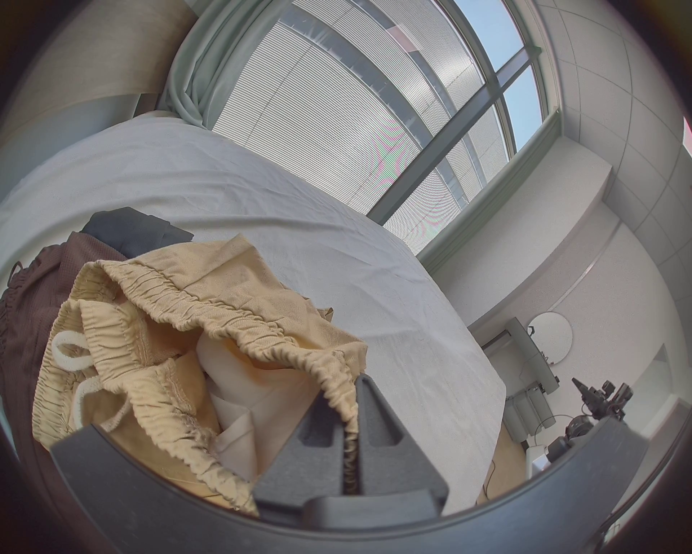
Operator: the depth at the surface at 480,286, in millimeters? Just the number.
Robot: 1736
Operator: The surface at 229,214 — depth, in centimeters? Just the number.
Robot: 32.8
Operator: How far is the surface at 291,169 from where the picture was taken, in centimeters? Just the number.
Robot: 101.5
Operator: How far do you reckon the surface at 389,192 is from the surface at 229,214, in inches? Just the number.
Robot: 53.4
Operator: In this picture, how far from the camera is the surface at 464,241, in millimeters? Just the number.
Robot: 1873
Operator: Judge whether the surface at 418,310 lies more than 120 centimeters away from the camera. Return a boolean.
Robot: false
